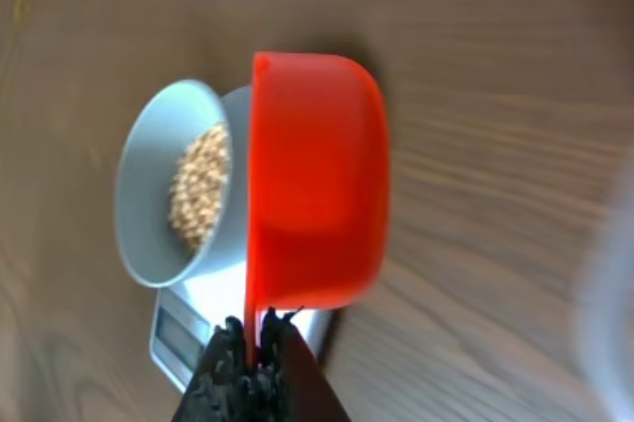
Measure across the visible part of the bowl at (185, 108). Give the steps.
Real size ≈ 11.9 cm
Edge pixels: (178, 281), (185, 80)
Size in the image = √((185 − 178)² + (281 − 80)²) = 201 px
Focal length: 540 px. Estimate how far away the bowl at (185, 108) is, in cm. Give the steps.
Distance = focal length × real size ÷ size in the image = 540 × 11.9 ÷ 201 = 32.0 cm
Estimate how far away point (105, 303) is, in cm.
52.3
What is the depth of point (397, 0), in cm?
31.1
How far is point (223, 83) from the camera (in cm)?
43.3
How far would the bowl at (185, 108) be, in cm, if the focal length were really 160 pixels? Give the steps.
Distance = focal length × real size ÷ size in the image = 160 × 11.9 ÷ 201 = 9.5 cm
